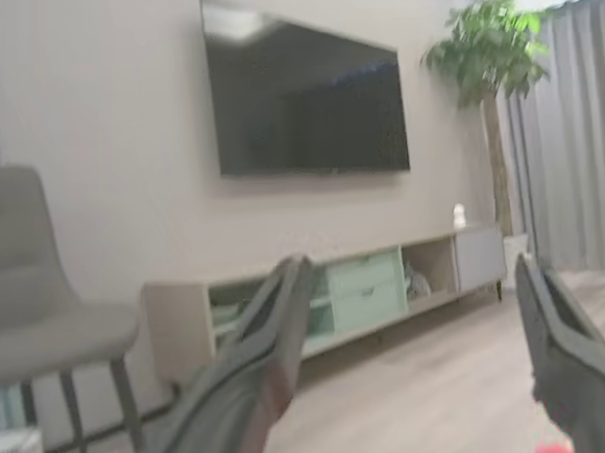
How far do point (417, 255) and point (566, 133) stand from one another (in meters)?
1.787

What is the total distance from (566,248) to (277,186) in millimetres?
2520

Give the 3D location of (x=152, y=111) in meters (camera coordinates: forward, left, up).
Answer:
(2.078, 0.551, 0.436)

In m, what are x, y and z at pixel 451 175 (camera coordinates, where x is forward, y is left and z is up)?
(3.332, -1.000, 0.350)

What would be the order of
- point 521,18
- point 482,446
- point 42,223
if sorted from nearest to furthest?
point 482,446 < point 42,223 < point 521,18

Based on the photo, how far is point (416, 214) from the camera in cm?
306.2

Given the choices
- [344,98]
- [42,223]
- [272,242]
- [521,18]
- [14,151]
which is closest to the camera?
[42,223]

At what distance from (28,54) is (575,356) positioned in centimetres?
206.5

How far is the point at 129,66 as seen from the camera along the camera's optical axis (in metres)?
2.040

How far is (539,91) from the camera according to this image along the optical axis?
376.4cm

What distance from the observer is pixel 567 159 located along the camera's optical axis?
3634 millimetres

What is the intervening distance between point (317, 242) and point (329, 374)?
657 mm

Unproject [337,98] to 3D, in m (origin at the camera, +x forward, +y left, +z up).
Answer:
(2.581, -0.180, 0.646)

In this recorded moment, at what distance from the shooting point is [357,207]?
272.8cm

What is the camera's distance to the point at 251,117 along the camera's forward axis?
7.332 feet

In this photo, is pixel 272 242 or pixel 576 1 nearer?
pixel 272 242

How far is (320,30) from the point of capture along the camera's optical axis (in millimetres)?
2549

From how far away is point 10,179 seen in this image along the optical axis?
1506 millimetres

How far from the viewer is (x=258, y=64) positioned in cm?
228.2

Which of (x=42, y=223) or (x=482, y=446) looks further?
(x=42, y=223)

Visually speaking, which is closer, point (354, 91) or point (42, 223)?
point (42, 223)

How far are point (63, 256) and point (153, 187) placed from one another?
394 mm

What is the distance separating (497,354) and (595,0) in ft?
9.582
